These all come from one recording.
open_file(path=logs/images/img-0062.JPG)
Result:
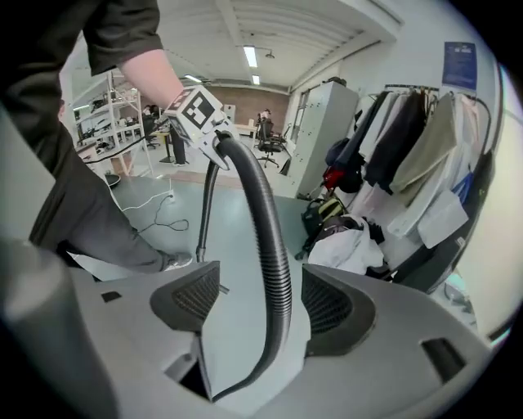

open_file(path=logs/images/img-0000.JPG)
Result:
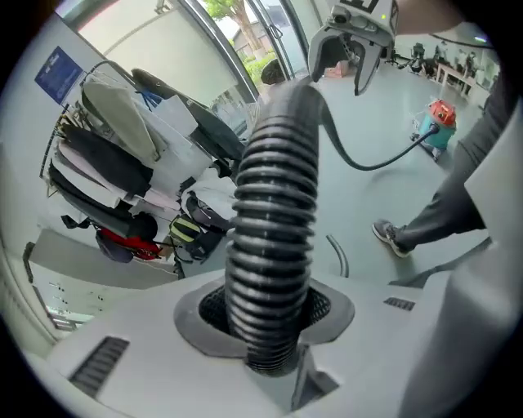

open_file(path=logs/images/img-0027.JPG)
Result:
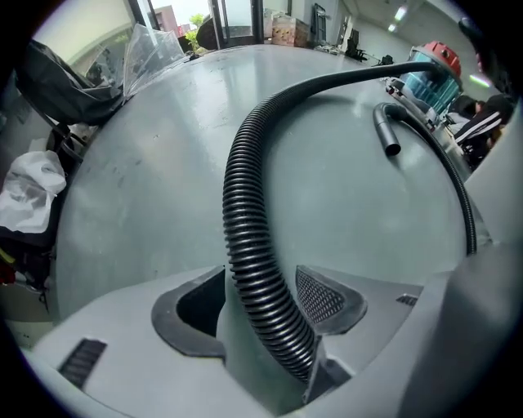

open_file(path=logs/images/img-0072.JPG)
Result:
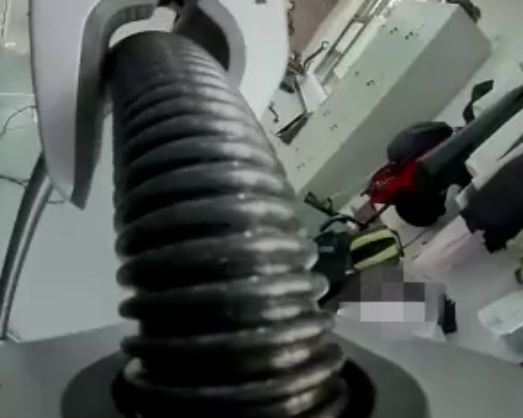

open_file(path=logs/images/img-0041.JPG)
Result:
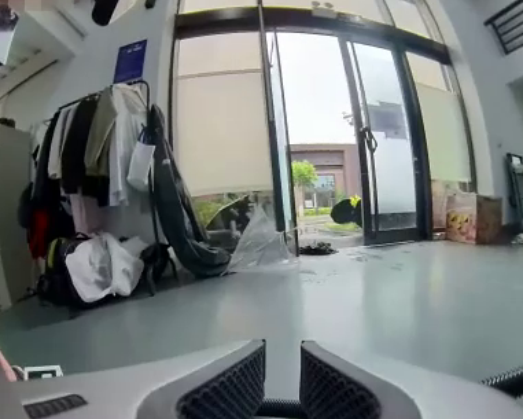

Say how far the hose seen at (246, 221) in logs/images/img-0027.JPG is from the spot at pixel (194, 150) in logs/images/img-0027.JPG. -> 14.9 cm.
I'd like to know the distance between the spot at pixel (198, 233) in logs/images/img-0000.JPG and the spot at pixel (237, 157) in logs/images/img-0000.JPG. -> 81.7 cm.
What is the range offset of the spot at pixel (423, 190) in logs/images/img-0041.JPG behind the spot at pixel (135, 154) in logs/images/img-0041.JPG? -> 70.9 cm.
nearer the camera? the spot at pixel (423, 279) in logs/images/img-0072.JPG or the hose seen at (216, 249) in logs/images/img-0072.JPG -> The hose seen at (216, 249) in logs/images/img-0072.JPG.
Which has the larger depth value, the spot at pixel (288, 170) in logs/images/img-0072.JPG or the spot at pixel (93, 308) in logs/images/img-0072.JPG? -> The spot at pixel (288, 170) in logs/images/img-0072.JPG.
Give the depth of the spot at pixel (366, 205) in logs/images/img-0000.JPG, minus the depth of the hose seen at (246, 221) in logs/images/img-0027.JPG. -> 57.4 cm.
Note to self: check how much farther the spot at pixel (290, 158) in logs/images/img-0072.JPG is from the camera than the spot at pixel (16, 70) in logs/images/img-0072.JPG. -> 171.8 cm.
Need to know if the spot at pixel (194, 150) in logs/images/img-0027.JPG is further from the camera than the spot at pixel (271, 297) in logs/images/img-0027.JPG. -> Yes.
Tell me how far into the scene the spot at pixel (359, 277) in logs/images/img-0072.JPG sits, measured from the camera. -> 96.4 cm.
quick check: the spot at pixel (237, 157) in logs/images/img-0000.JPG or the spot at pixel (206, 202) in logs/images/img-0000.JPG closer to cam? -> The spot at pixel (206, 202) in logs/images/img-0000.JPG.
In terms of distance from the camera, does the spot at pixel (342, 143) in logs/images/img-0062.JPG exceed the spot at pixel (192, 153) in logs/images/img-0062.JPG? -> No.
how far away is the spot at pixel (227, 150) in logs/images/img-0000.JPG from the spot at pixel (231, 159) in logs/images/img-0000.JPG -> 15.9 cm.
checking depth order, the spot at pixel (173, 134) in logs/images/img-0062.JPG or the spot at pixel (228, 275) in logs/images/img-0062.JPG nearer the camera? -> The spot at pixel (228, 275) in logs/images/img-0062.JPG.
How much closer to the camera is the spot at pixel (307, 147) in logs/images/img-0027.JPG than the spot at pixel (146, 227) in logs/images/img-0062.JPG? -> 71.7 cm.
